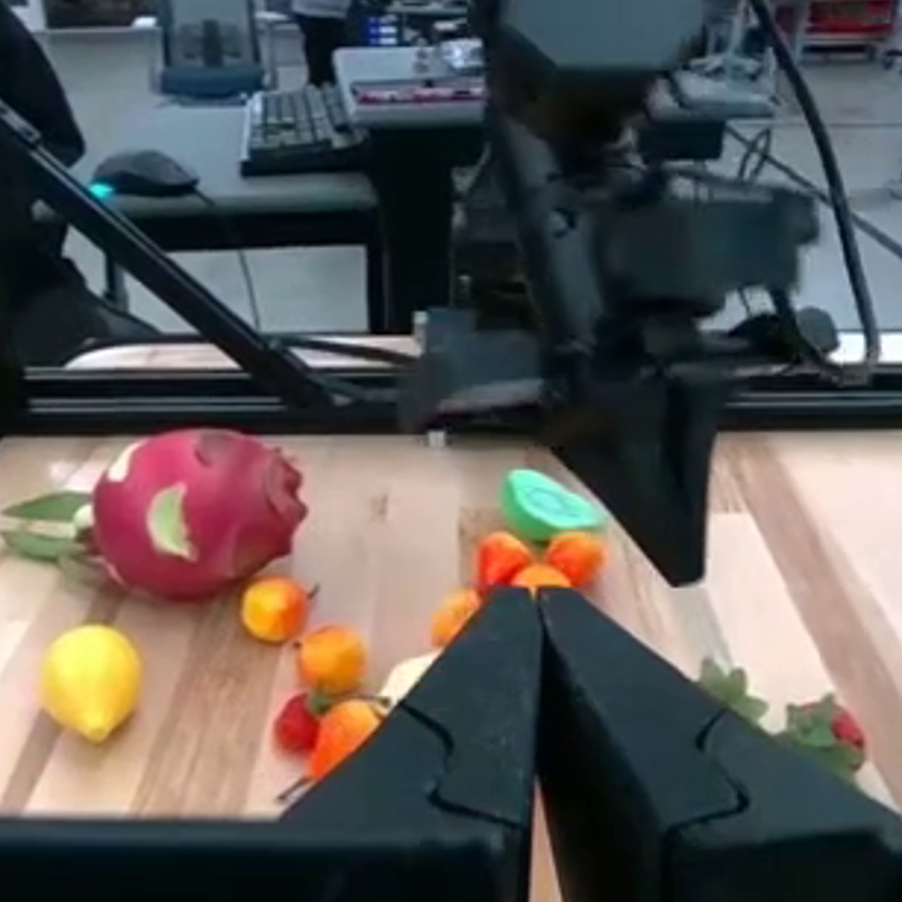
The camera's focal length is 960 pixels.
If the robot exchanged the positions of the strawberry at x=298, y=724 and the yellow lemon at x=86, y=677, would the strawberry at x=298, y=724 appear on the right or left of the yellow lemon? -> left
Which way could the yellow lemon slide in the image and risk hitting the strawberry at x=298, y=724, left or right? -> right
